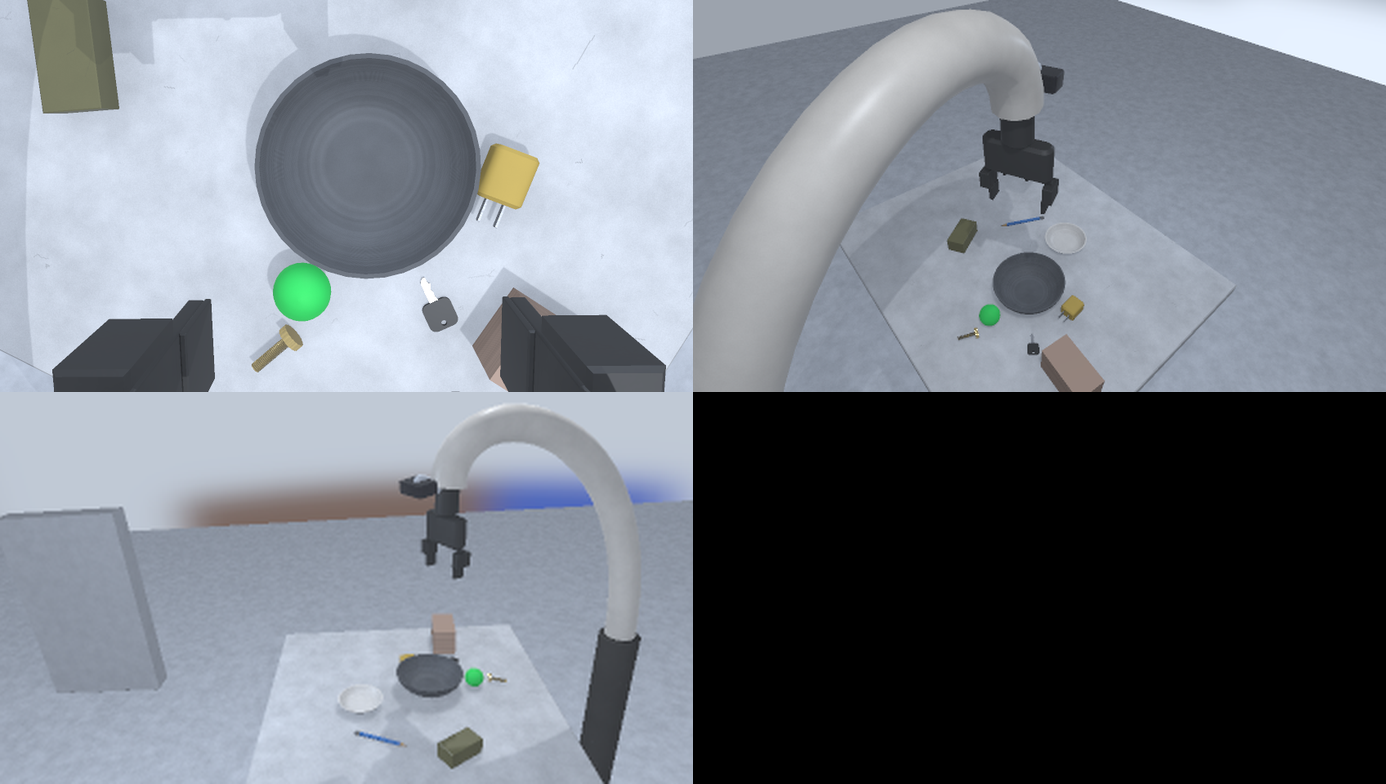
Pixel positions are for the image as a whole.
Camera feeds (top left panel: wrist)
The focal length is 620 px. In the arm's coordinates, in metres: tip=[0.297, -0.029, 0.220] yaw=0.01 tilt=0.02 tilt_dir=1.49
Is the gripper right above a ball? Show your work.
Ball: pixel (301, 291)
Spot straight below the gripper: (354, 202)
Error right in the image ≈ -0.035 m
Error up in the image ≈ -0.054 m
Image right, in the arm's axes = (cos(yaw), sin(yaw)) = (cos(0.01), sin(0.01)) = (1.000, 0.010)
Image up, in the arm's axes = (-sin(yaw), cos(yaw)) = (-0.010, 1.000)
Move = error right * image right + error up * image up = -0.035 * (1.000, 0.010) + (-0.054) * (-0.010, 1.000) = (-0.034, -0.054) m
Goal = tip + move = (0.297, -0.029) + (-0.034, -0.054) = (0.263, -0.083) m
Length of the move = sqrt((-0.034)^2 + (-0.054)^2) = 0.064 m
Lined up (within 0.02 m)? 0.064 >= 0.02, so no
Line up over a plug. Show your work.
Plug: pixel (506, 179)
Spot straight below the gripper: (354, 202)
Error right in the image ≈ 0.100 m
Error up in the image ≈ 0.017 m
Image right, in the arm's axes = (cos(yaw), sin(yaw)) = (cos(0.01), sin(0.01)) = (1.000, 0.010)
Image up, in the arm's axes = (-sin(yaw), cos(yaw)) = (-0.010, 1.000)
Move = error right * image right + error up * image up = 0.100 * (1.000, 0.010) + 0.017 * (-0.010, 1.000) = (0.100, 0.018) m
Goal = tip + move = (0.297, -0.029) + (0.100, 0.018) = (0.397, -0.011) m
Length of the move = sqrt(0.100^2 + 0.018^2) = 0.102 m
Already lined up (within 0.02 m)? 0.102 >= 0.02, so no
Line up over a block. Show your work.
Block: pixel (74, 56)
Spot straight below the gripper: (354, 202)
Error right in the image ≈ -0.177 m
Error up in the image ≈ 0.100 m
Image right, in the arm's axes = (cos(yaw), sin(yaw)) = (cos(0.01), sin(0.01)) = (1.000, 0.010)
Image up, in the arm's axes = (-sin(yaw), cos(yaw)) = (-0.010, 1.000)
Move = error right * image right + error up * image up = -0.177 * (1.000, 0.010) + 0.100 * (-0.010, 1.000) = (-0.178, 0.098) m
Goal = tip + move = (0.297, -0.029) + (-0.178, 0.098) = (0.119, 0.069) m
Length of the move = sqrt((-0.178)^2 + 0.098^2) = 0.203 m
Already lined up (within 0.02 m)? 0.203 >= 0.02, so no
